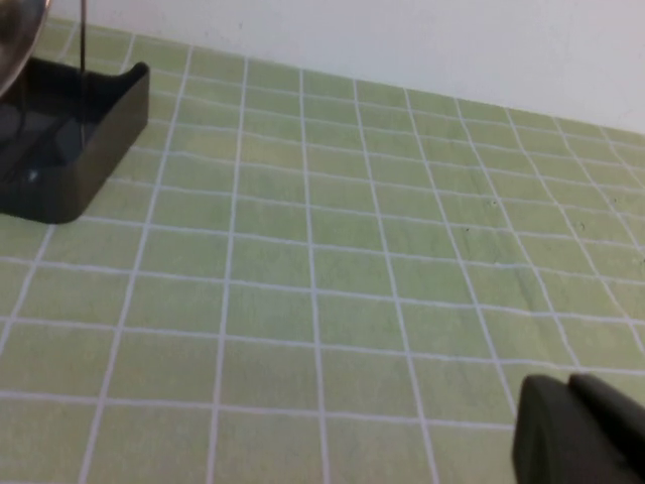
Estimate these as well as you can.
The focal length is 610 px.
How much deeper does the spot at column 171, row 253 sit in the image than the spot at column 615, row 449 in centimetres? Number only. 24.9
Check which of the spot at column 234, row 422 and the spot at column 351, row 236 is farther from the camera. spot at column 351, row 236
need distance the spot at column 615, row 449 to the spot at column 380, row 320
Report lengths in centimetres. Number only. 24.5
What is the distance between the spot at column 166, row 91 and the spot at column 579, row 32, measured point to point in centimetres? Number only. 35.5
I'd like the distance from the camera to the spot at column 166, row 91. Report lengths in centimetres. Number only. 46.9
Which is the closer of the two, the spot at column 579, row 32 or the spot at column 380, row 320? spot at column 380, row 320
